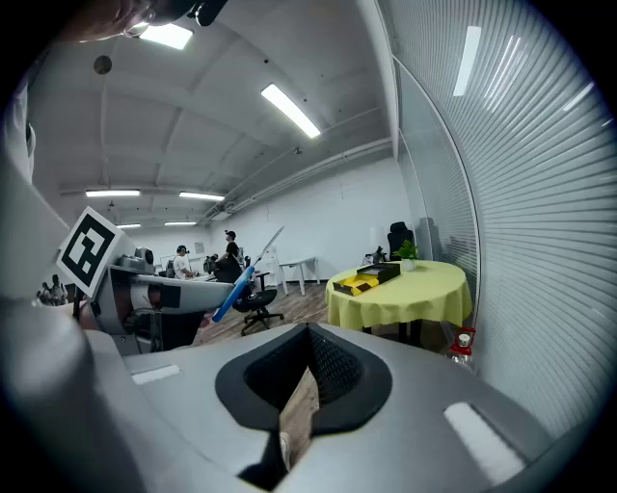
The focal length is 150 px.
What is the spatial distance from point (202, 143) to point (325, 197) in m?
3.222

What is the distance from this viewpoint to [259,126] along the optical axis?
8.049 ft

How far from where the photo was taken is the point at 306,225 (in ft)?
12.855

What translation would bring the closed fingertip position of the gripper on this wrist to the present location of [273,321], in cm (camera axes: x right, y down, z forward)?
(-53.6, 107.6, 198.3)

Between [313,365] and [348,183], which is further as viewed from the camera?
[348,183]

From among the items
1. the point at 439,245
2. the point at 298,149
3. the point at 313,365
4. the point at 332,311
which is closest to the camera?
the point at 313,365

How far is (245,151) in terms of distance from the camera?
319.9 centimetres

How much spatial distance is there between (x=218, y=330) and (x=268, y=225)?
3382mm

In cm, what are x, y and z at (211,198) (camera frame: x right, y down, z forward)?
(-277.8, -143.2, 361.6)

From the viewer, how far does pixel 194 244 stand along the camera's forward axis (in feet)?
18.863

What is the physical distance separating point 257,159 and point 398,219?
3942 mm

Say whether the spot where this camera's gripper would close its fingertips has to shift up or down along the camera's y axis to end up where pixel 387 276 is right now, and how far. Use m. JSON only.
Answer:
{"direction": "down", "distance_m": 0.137}

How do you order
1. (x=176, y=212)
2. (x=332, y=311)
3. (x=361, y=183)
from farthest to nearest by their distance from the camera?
(x=176, y=212) > (x=361, y=183) > (x=332, y=311)

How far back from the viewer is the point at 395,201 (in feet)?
8.826

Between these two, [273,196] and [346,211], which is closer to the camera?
[346,211]

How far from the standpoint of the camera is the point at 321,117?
7.566ft

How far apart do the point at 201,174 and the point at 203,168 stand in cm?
28.8

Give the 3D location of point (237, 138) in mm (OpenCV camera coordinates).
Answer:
(-1623, -2543, 2676)

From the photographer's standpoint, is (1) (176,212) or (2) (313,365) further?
(1) (176,212)

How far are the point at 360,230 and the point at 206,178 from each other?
4663 mm

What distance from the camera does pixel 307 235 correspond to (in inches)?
154.78

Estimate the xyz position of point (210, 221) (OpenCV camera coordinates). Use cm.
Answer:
(-515.6, -140.8, 678.7)

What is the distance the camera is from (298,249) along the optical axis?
161.90 inches

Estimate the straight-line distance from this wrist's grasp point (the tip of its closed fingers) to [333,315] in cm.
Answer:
90.3

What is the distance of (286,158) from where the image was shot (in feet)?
11.658

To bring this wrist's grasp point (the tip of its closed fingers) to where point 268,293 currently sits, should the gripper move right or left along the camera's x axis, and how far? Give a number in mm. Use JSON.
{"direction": "left", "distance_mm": 603}

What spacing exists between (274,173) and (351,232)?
285.5 centimetres
